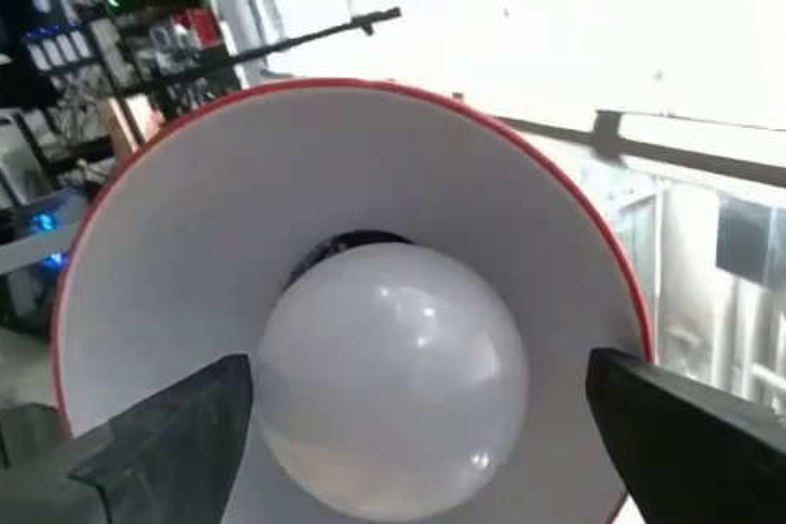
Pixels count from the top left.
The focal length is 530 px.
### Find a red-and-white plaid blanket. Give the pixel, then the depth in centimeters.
I can't tell, because I don't see any red-and-white plaid blanket.

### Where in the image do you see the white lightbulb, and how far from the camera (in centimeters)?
(393,379), 10.1cm

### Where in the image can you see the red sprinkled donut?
This photo doesn't show any red sprinkled donut.

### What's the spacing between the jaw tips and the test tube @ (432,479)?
There isn't a test tube in this view.

